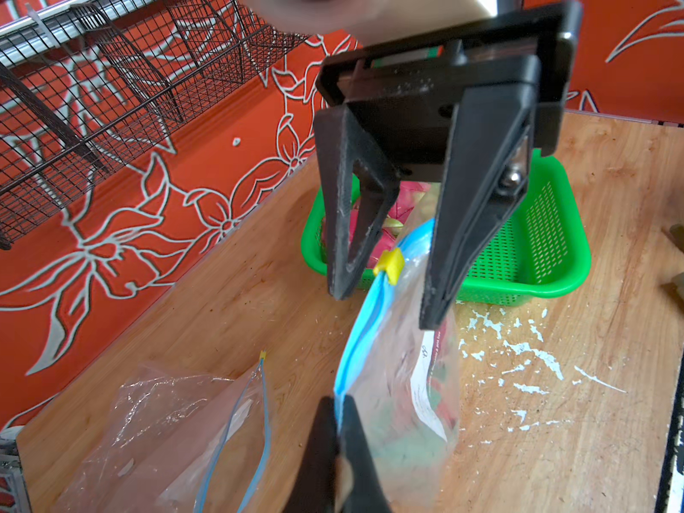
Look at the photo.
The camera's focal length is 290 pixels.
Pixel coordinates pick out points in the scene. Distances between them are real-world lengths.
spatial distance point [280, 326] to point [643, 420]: 46.5 cm
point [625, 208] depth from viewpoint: 48.5 cm
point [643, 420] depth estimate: 33.2 cm
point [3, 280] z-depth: 38.3 cm
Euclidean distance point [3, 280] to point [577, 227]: 76.9 cm
